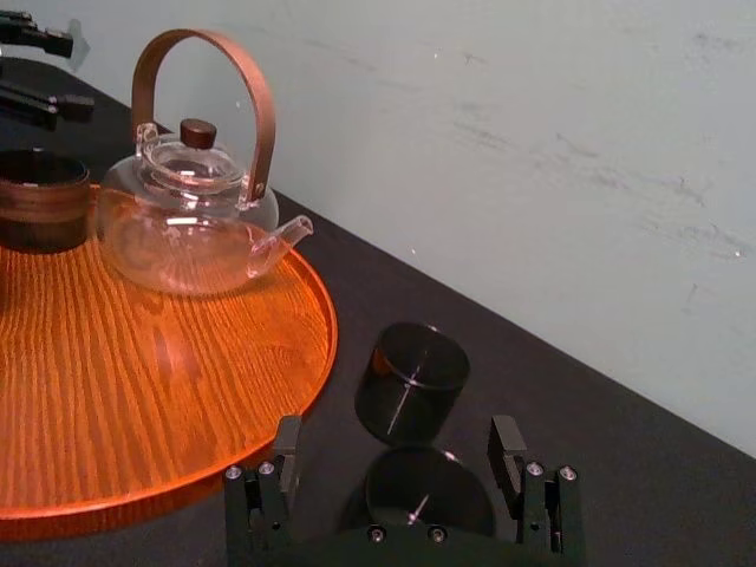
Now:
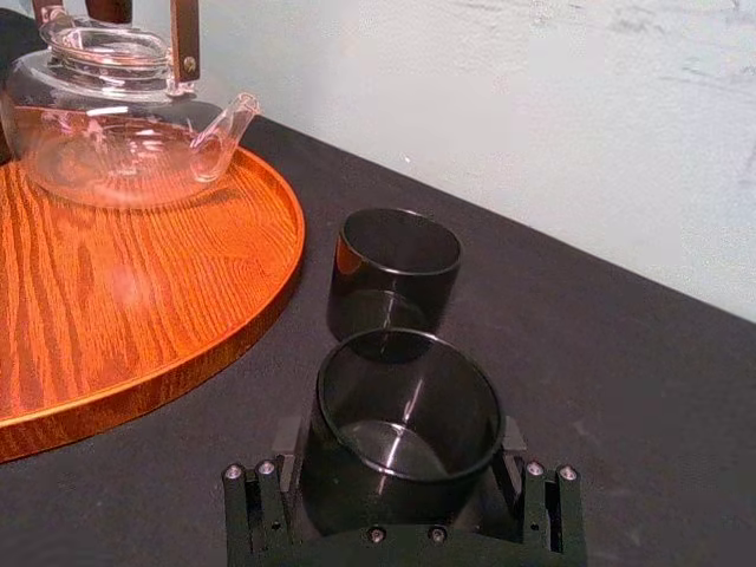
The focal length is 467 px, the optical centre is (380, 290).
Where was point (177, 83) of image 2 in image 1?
[247, 201]
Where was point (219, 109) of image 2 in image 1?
[276, 222]
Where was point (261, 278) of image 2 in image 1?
[303, 368]
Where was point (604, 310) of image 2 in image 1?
[574, 407]
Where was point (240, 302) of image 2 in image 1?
[288, 392]
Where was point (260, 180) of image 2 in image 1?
[294, 270]
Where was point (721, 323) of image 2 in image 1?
[666, 422]
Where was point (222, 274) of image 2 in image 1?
[272, 363]
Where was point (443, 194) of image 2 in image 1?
[444, 287]
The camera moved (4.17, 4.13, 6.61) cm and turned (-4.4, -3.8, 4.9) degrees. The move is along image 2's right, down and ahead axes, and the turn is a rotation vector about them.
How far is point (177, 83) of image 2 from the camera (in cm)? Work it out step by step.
In image 1: (247, 201)
Lens distortion: small
Corrected for the turn = (247, 201) rotated by (4.4, 3.8, -4.9) degrees = (269, 176)
Parallax in y = 176 − 83 = 93 px
Pixels from centre = 176 − 290 = -114 px
Depth = (focal length × move down − pixels from centre × move ahead) ÷ parallax = (467 × 4.13 − (-114) × 6.61) ÷ 93 = (1928.71 − (-753.54)) ÷ 93 = 2682.25 ÷ 93 = 28.8 cm
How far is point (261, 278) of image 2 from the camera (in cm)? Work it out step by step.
In image 1: (303, 368)
Lens distortion: small
Corrected for the turn = (303, 368) rotated by (4.4, 3.8, -4.9) degrees = (340, 336)
Parallax in x = 340 − 261 = 79 px
Pixels from centre = 340 − 380 = -40 px
Depth = (focal length × move right − pixels from centre × move ahead) ÷ parallax = (467 × 4.17 − (-40) × 6.61) ÷ 79 = (1947.39 − (-264.4)) ÷ 79 = 2211.79 ÷ 79 = 28.0 cm
